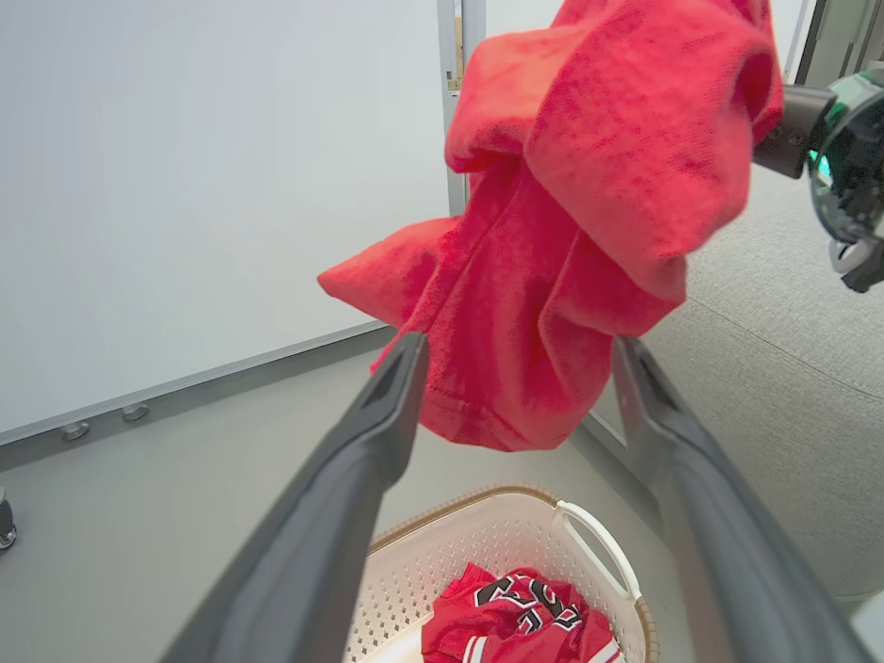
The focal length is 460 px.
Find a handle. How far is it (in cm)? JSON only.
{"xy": [570, 511], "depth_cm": 44.8}
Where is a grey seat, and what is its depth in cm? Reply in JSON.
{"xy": [859, 394], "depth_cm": 37.1}
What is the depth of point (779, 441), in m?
0.404
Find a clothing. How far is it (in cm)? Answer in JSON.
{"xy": [516, 627], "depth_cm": 42.9}
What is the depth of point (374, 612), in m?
0.451
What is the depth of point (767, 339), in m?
0.424
